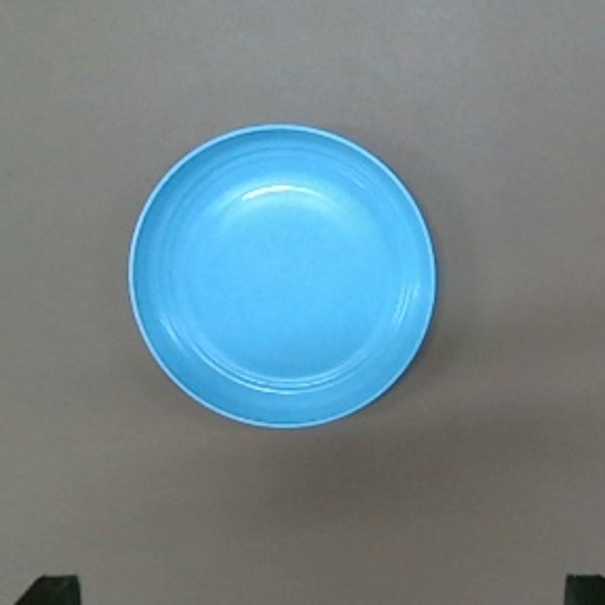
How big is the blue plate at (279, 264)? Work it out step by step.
True size ≈ 19.8 cm
Opposite edges: (129, 277), (435, 277)
Apparent size = 435 - 129 = 306 px
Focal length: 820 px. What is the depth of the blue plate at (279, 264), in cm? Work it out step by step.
Distance from the camera = focal length * true size / apparent size = 820 * 19.8 / 306 = 53.1 cm
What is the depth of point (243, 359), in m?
0.55
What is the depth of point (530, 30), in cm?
52.4
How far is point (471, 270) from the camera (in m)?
0.55
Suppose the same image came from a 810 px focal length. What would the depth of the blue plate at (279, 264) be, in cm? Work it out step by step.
Distance from the camera = focal length * true size / apparent size = 810 * 19.8 / 306 = 52.4 cm
